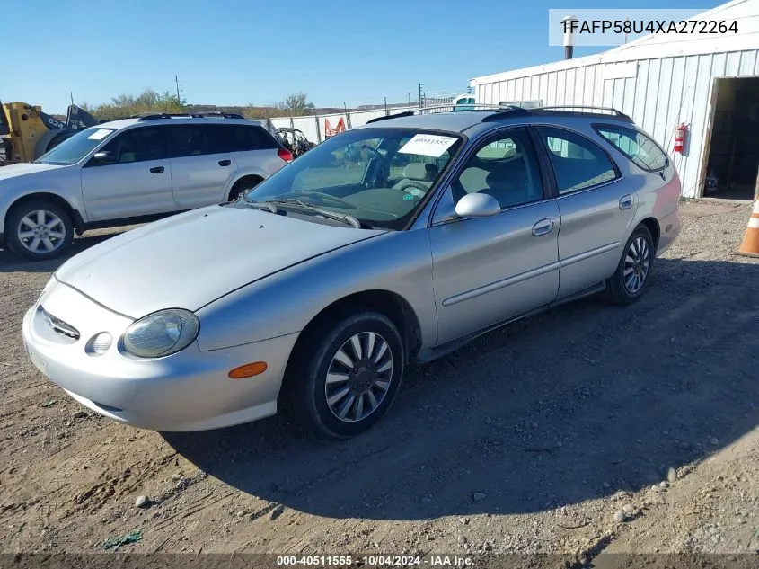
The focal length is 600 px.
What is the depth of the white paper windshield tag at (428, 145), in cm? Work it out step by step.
Edges: (398, 152), (458, 138)
Real size ≈ 41.1 cm
Size in pixels = √((458 − 398)² + (152 − 138)²) = 62 px
Distance from the camera = focal length × real size / size in pixels = 600 × 41.1 / 62 = 397.7 cm
